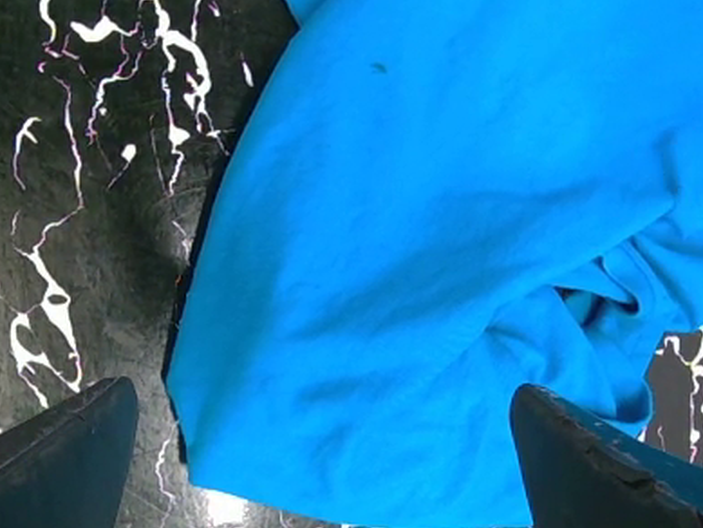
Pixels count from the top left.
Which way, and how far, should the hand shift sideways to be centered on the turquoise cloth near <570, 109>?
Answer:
107 mm right
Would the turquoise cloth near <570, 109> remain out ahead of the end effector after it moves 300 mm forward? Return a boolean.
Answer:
false
